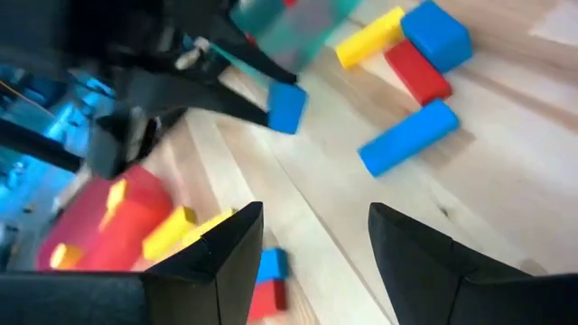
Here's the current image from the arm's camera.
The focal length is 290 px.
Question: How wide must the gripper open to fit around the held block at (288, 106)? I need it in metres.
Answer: 0.020 m

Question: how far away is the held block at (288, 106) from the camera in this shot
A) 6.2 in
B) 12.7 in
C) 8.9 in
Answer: A

